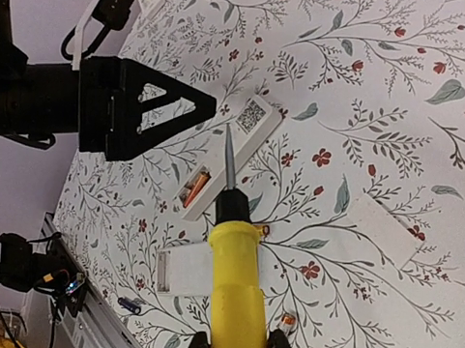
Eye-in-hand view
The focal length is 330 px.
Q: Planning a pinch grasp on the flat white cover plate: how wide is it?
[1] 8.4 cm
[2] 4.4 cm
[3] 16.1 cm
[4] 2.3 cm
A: 4
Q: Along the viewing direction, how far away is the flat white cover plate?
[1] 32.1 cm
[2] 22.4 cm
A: 2
